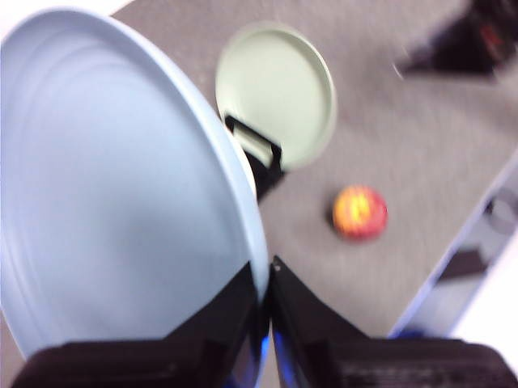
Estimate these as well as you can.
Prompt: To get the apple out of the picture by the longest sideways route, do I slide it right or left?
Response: Left

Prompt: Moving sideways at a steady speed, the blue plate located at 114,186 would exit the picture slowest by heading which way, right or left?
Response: Right

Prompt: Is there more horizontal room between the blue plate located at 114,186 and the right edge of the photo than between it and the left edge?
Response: Yes

